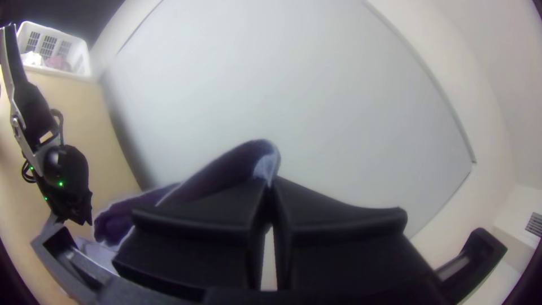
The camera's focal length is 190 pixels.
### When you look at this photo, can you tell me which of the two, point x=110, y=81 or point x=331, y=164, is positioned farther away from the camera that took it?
Point x=110, y=81

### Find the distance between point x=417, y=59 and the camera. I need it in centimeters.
Approximately 61.2 cm

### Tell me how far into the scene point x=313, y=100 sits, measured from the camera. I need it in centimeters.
Approximately 69.5 cm

